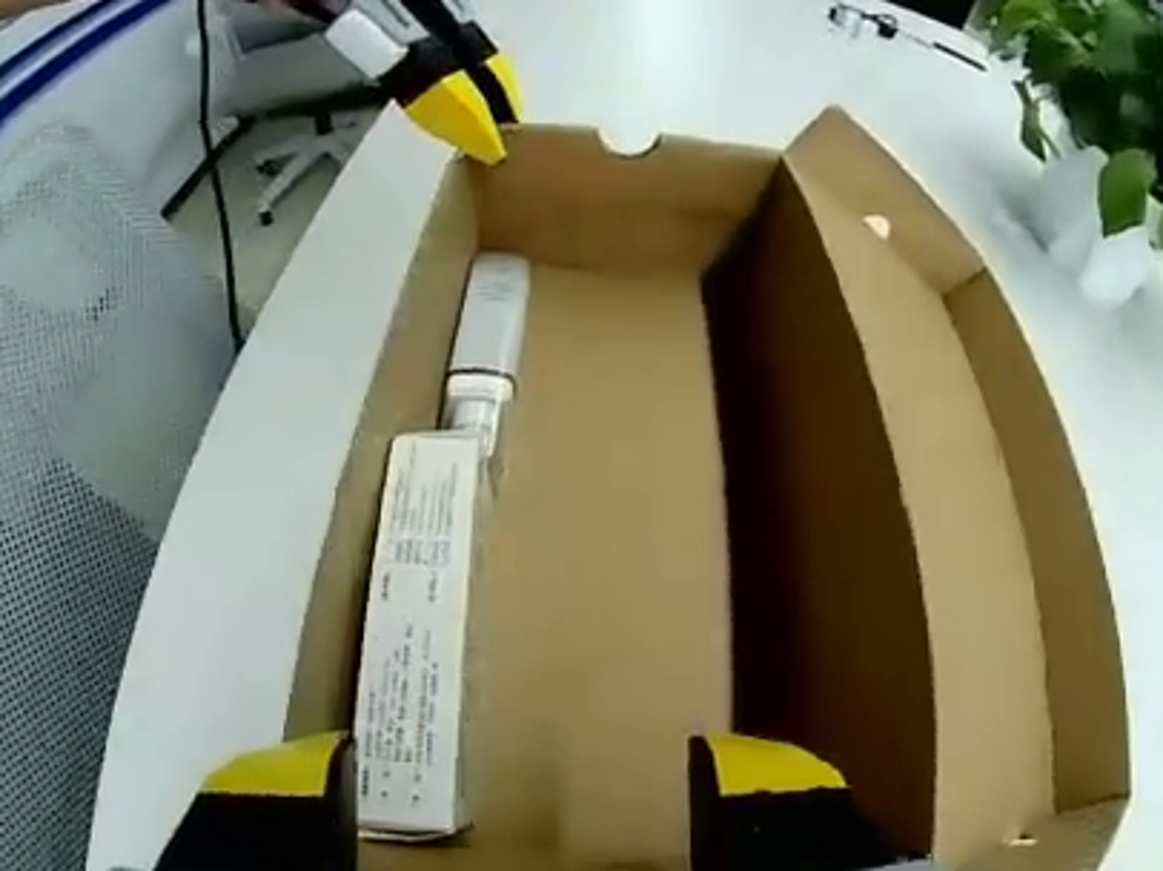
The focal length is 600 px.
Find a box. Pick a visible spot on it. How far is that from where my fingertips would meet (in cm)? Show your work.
Where the fingertips would meet: pixel (571, 722), depth ≈ 12.8 cm
Box: pixel (413, 643), depth ≈ 15.4 cm
Ahead = object depth - fingertip depth = 15.4 - 12.8 = 2.6 cm
Right of the fingertips ≈ -4.0 cm
Down from the fingertips ≈ -1.1 cm
Distance = √(ahead² + right² + down²) = √(2.6² + (-4.0)² + (-1.1)²) = 4.9 cm
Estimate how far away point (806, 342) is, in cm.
21.1
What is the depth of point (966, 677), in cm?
12.9
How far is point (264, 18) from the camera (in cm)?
132.1
